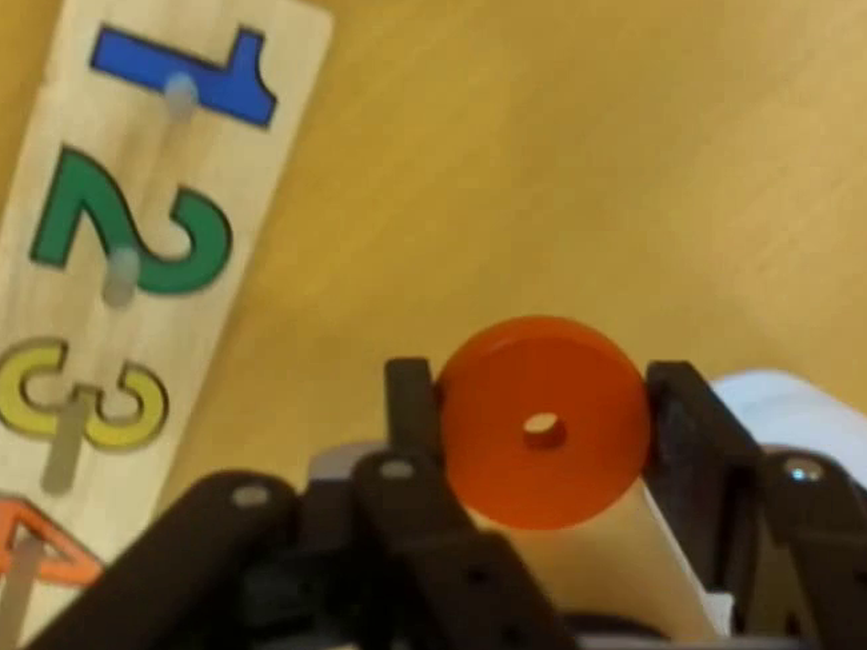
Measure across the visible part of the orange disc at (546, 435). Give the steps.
Real size ≈ 3.7 cm
Edge pixels: (534, 316), (556, 527)
Apparent size = sqrt((556 - 534)^2 + (527 - 316)^2) = 212 px
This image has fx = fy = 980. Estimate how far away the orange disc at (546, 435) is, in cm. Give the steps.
Depth = focal length * real size / apparent size = 980 * 3.7 / 212 = 17.1 cm
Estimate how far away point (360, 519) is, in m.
0.118
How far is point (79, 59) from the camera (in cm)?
20.1
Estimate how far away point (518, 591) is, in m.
0.095
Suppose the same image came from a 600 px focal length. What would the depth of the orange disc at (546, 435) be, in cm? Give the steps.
Depth = focal length * real size / apparent size = 600 * 3.7 / 212 = 10.5 cm
